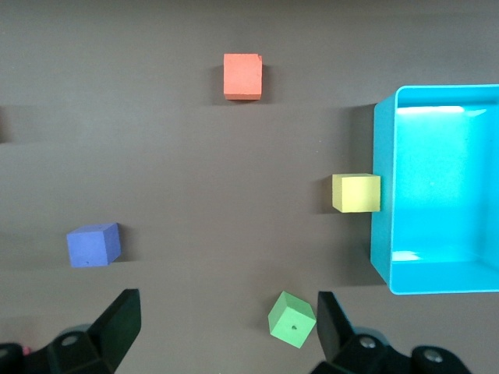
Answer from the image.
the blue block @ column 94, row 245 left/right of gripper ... left
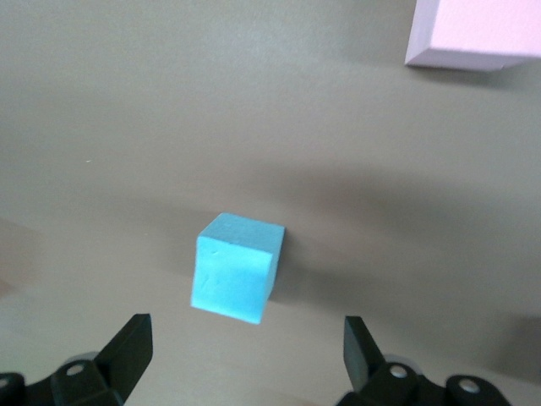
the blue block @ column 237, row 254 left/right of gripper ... left
